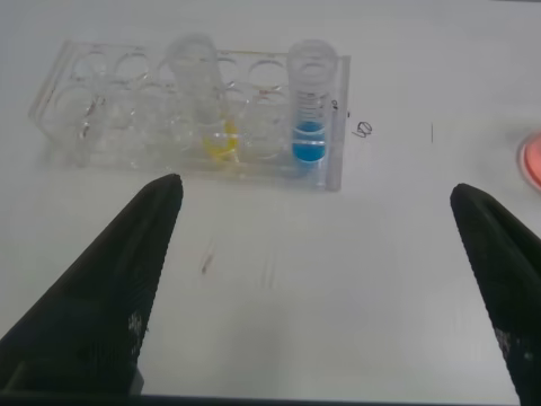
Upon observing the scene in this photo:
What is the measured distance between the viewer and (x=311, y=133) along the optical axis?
0.863 feet

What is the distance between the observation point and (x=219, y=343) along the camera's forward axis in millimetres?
265

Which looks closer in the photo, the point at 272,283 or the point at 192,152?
the point at 272,283

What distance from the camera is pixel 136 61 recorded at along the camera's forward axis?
396 mm

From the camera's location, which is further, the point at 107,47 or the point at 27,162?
the point at 107,47

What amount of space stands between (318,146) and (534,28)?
0.300m

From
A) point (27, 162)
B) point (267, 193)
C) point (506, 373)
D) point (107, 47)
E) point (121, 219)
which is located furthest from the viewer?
point (107, 47)

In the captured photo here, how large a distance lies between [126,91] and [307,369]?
0.303 meters

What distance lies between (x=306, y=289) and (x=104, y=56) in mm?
330

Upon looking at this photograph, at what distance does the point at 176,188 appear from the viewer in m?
0.113

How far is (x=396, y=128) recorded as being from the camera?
334mm

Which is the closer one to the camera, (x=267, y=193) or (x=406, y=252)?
(x=406, y=252)

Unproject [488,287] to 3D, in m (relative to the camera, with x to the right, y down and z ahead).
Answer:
(0.058, 0.022, 0.094)

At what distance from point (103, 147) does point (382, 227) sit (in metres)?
0.264

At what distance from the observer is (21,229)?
321 millimetres

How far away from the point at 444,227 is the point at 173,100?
26.2 cm

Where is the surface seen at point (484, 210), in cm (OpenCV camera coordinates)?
(5.8, 0.2, 9.7)

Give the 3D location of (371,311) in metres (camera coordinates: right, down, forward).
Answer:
(0.074, 0.080, 0.265)

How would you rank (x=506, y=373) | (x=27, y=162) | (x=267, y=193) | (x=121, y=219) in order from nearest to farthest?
1. (x=121, y=219)
2. (x=506, y=373)
3. (x=267, y=193)
4. (x=27, y=162)

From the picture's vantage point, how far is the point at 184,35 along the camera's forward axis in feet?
1.344

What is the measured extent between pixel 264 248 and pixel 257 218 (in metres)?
0.027

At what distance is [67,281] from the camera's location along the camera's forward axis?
0.261ft

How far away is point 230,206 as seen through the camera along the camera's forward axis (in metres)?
0.313
